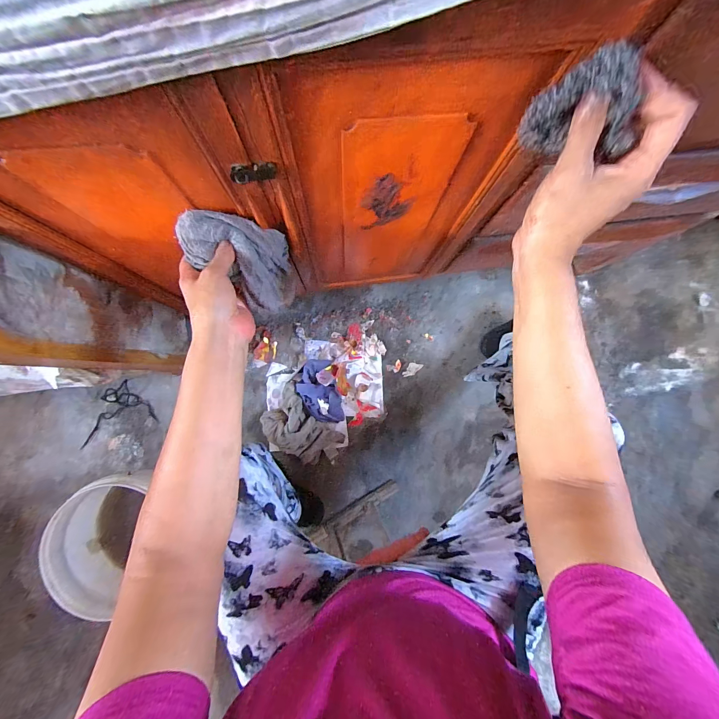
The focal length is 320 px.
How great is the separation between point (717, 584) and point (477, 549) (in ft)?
3.089

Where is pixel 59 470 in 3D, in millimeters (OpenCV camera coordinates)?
(-774, 287, 814)

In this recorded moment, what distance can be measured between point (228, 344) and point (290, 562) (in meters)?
0.297

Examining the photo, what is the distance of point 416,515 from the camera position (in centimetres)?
83.5

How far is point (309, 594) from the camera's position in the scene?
426mm

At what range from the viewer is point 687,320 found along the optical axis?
0.891 m

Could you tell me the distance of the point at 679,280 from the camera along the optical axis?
88.6 cm

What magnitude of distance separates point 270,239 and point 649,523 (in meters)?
1.140

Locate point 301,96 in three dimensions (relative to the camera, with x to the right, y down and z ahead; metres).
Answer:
(-0.043, -0.195, 0.233)

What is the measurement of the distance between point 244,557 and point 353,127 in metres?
0.471

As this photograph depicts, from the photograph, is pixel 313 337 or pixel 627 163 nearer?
pixel 627 163

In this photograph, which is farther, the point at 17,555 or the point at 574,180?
the point at 17,555

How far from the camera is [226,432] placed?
0.342 metres

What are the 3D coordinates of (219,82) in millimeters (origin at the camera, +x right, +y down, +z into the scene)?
(-94, -187, 212)

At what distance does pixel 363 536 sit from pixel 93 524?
1.988 ft

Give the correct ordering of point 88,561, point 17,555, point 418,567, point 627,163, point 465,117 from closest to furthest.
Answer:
point 627,163 → point 465,117 → point 418,567 → point 88,561 → point 17,555

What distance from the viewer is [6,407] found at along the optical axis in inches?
32.45

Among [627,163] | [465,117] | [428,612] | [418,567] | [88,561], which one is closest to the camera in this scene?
[627,163]

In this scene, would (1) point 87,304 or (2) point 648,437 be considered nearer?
(1) point 87,304

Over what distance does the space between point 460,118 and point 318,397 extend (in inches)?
25.55

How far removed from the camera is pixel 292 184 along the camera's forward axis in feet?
1.071

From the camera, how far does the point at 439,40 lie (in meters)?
0.200

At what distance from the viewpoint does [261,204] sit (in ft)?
1.149
